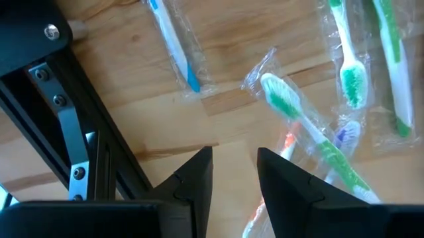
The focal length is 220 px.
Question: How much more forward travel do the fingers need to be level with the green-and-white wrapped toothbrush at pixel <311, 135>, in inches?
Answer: 1.8 in

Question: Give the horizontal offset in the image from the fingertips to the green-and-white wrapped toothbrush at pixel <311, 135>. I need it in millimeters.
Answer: 60 mm to the right

